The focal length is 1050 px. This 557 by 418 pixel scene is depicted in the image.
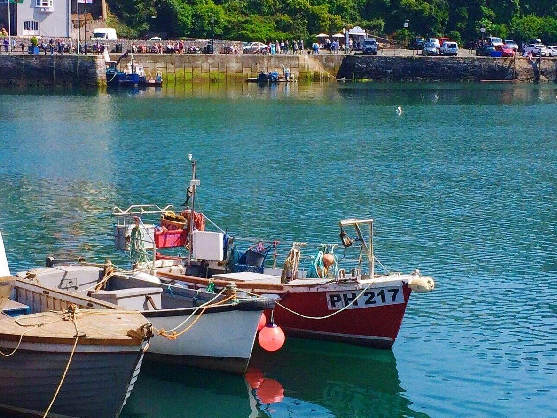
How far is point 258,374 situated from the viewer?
1690cm

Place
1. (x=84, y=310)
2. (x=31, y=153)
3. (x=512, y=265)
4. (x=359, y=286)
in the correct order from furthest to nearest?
(x=31, y=153), (x=512, y=265), (x=359, y=286), (x=84, y=310)

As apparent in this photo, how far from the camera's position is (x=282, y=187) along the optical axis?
34399mm

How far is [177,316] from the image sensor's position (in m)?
16.0

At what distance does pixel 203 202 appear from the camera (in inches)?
1226

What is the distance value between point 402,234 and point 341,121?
95.1 ft

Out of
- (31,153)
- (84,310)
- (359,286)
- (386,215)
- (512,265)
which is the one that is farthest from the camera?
(31,153)

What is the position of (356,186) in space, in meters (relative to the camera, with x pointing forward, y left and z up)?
(35.19, -2.59, 0.75)

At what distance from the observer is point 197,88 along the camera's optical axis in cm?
7557

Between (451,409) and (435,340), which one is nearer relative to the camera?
(451,409)

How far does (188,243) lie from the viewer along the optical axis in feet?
65.1

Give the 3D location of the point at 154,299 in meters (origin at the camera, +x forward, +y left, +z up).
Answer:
(16.28, 1.94, -1.41)

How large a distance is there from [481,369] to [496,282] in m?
6.05

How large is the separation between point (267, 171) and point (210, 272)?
19.6 metres

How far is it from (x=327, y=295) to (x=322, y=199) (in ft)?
48.5

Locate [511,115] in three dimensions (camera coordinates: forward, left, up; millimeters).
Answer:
(61353, -13326, 5343)

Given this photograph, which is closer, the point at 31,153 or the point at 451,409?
the point at 451,409

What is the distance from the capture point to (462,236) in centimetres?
2788

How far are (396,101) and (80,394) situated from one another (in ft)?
188

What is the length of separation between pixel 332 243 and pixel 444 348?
19.6 ft

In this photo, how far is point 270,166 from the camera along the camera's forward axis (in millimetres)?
39003

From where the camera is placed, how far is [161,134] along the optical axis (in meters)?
48.7

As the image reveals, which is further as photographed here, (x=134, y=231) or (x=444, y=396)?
(x=134, y=231)
